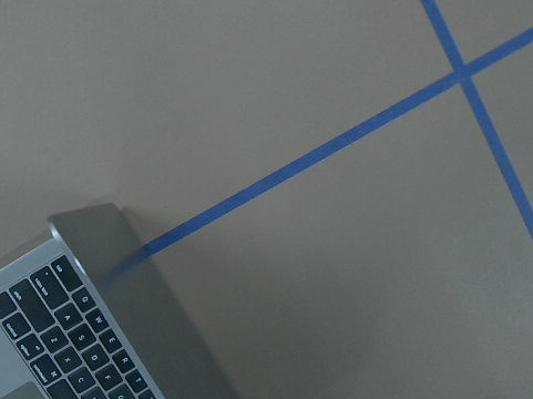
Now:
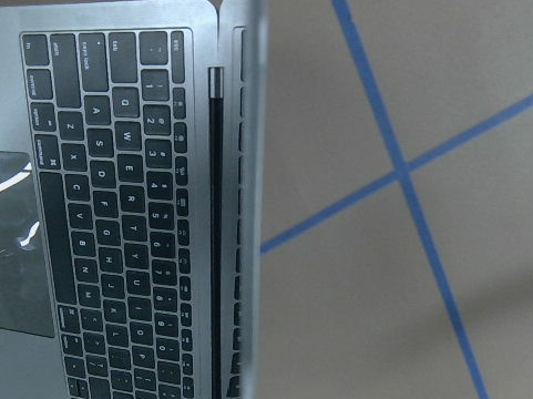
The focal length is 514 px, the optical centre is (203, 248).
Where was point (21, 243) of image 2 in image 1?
out of view
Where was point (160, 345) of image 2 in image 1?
out of view
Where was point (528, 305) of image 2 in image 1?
out of view
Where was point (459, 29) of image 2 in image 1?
out of view
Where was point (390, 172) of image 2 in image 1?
out of view
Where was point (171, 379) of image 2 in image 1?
out of view
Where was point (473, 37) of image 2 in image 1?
out of view
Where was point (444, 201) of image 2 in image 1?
out of view
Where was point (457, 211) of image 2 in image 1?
out of view
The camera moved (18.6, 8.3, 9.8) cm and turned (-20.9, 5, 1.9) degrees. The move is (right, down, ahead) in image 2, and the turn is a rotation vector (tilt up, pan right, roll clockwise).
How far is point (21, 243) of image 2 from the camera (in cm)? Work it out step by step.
Same point in image 1: out of view, so can't triangulate
Estimated depth ≈ 34.1 cm
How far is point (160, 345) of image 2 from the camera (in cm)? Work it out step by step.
Same point in image 1: out of view, so can't triangulate
Estimated depth ≈ 34.3 cm
